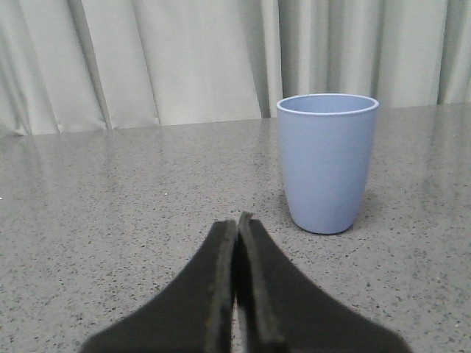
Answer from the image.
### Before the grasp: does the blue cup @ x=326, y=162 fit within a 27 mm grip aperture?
no

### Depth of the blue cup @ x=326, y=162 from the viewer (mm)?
266

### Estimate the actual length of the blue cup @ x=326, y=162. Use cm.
12.2

